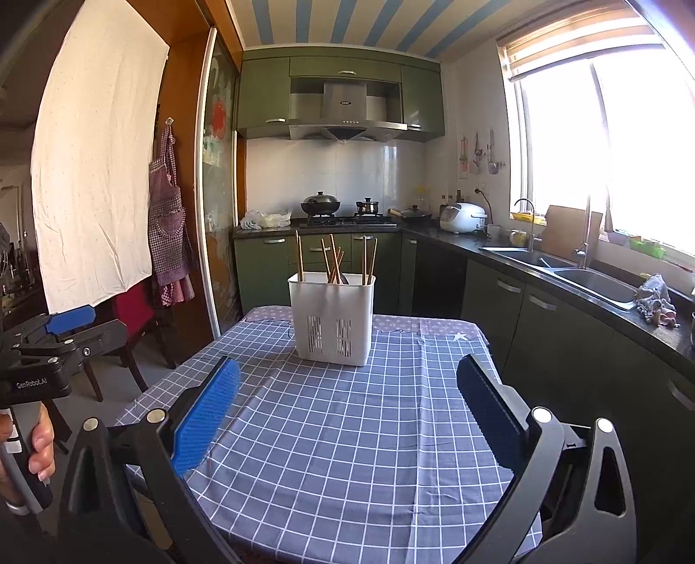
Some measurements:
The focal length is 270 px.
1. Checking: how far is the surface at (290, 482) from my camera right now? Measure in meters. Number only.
0.240
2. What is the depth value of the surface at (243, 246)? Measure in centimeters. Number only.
185.7
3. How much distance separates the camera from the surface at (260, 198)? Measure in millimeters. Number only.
2259
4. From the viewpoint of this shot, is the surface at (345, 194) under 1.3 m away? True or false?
False.
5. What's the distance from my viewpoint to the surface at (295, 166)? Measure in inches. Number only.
87.8
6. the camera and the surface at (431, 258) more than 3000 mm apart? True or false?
False.
